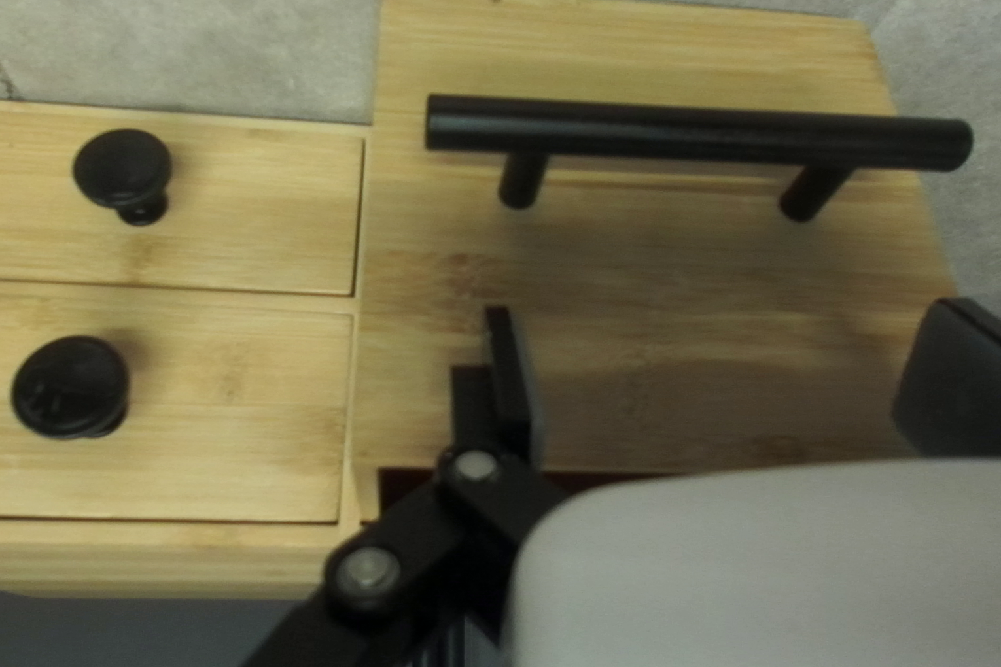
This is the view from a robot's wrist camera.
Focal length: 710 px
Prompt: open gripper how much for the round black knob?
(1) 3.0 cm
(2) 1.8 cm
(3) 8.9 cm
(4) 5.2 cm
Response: (1) 3.0 cm

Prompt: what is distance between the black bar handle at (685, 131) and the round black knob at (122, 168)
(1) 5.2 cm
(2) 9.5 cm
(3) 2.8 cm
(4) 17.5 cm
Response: (4) 17.5 cm

